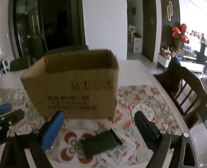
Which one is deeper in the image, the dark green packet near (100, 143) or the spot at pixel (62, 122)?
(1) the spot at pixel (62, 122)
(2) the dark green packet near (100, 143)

2

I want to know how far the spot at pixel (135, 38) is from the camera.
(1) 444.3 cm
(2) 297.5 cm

2

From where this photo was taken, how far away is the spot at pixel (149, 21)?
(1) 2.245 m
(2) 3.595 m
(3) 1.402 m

1

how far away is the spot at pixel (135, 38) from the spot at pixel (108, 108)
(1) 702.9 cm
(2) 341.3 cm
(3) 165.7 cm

2

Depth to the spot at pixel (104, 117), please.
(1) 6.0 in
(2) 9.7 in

2

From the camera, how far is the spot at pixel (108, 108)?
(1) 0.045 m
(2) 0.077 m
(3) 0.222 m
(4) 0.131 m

3

